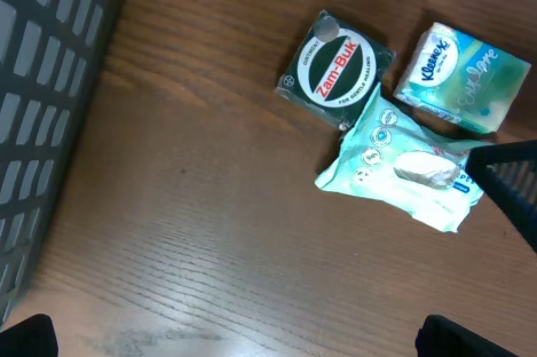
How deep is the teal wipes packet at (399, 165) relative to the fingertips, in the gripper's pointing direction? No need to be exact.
approximately 7 in

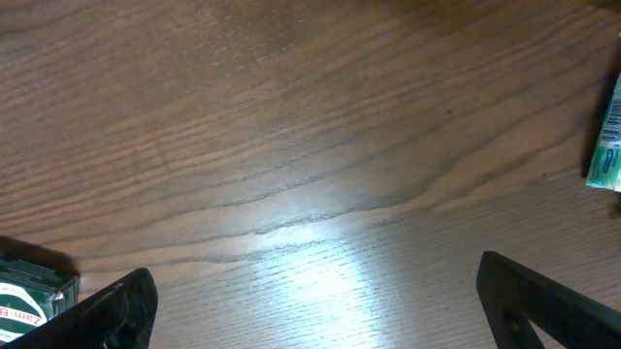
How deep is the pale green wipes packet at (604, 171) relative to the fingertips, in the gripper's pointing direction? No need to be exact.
approximately 4 in

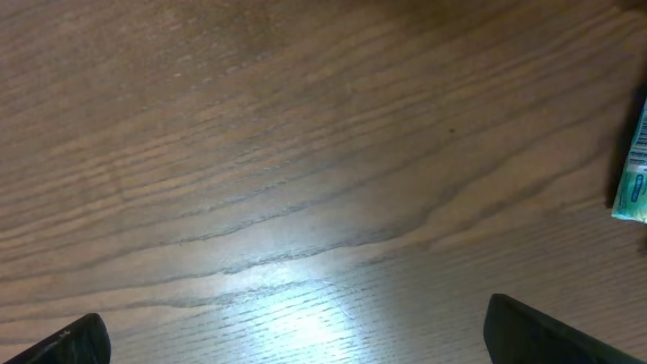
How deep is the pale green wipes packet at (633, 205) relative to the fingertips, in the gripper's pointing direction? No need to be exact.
approximately 4 in

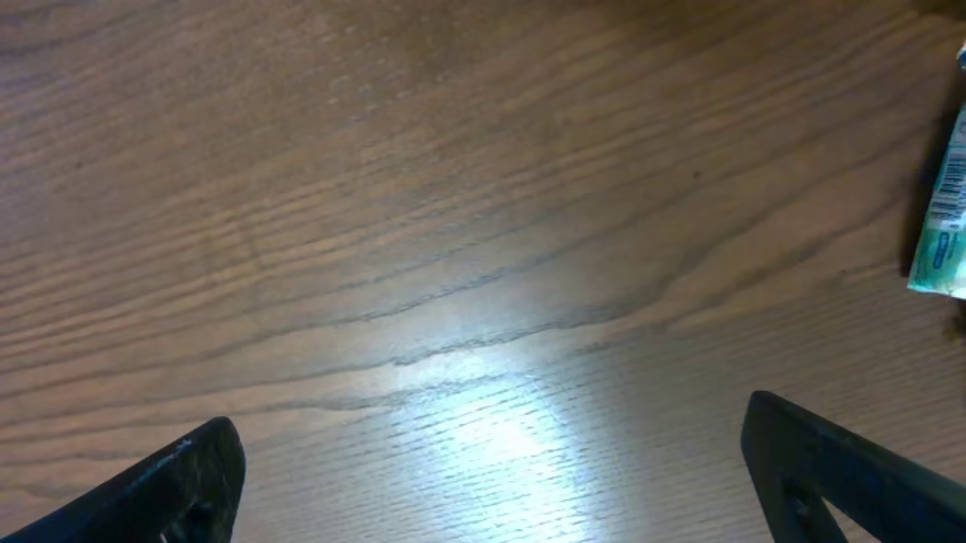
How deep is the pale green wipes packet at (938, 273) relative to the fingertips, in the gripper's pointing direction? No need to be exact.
approximately 4 in

